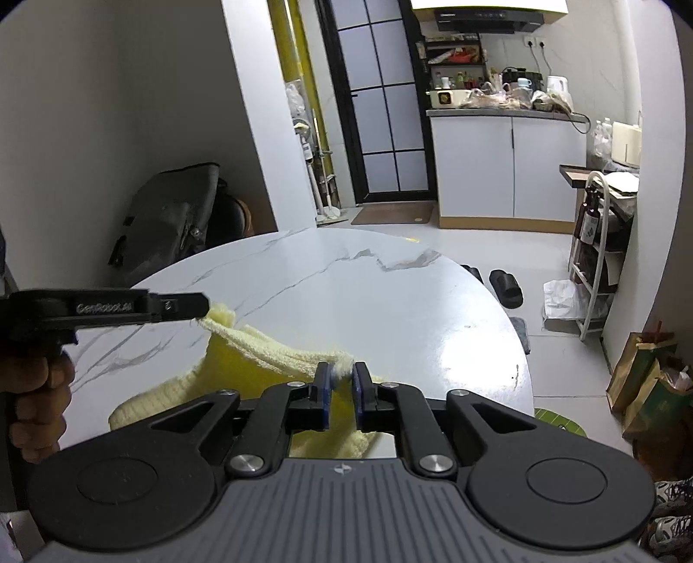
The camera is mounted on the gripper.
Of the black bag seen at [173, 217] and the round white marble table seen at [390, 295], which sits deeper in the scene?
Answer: the black bag
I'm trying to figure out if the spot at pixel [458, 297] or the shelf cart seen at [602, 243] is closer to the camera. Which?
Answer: the spot at pixel [458, 297]
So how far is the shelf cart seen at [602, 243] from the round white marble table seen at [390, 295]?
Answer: 97.7 cm
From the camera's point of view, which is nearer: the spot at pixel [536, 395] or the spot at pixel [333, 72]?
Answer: the spot at pixel [536, 395]
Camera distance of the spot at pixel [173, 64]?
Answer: 65.7 cm
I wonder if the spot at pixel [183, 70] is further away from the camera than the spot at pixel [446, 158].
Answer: nope
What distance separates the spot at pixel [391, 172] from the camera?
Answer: 241.9 cm
